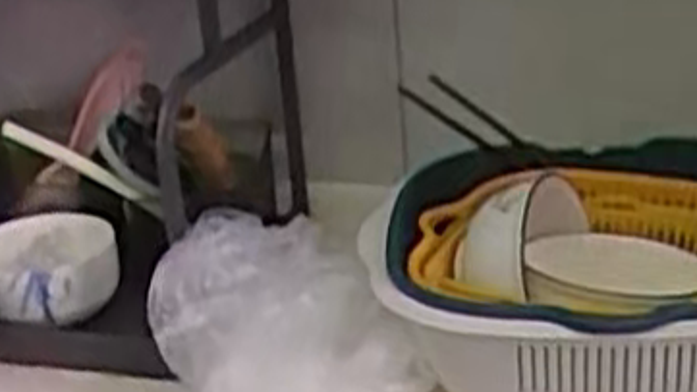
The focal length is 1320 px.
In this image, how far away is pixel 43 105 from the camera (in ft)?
3.592

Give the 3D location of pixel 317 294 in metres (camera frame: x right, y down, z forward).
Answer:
(-0.018, 0.059, 0.787)

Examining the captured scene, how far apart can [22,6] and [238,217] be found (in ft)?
1.362

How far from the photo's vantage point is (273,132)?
1000 millimetres

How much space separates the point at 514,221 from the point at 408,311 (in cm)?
9.2

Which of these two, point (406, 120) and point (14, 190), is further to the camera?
point (14, 190)

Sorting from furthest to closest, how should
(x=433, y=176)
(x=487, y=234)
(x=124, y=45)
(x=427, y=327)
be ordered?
(x=124, y=45)
(x=433, y=176)
(x=487, y=234)
(x=427, y=327)

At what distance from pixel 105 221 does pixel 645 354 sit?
1.437ft

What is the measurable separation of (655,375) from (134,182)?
40.8cm

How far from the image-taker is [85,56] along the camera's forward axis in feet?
3.411

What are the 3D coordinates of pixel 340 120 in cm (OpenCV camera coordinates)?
(-0.6, -5.9, 103.9)

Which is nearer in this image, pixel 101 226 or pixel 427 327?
pixel 427 327

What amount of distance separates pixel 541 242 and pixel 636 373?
5.40 inches

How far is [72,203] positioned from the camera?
1000mm

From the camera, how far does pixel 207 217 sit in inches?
31.60

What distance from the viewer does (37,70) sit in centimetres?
110.1

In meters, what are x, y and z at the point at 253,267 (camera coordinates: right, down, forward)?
(-0.056, 0.042, 0.775)

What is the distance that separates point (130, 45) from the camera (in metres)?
0.985

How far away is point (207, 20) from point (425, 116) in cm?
16.7

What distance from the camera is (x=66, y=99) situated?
106.2 centimetres

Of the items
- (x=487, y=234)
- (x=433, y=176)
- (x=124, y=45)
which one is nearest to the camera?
(x=487, y=234)

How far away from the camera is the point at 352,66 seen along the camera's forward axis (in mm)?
982
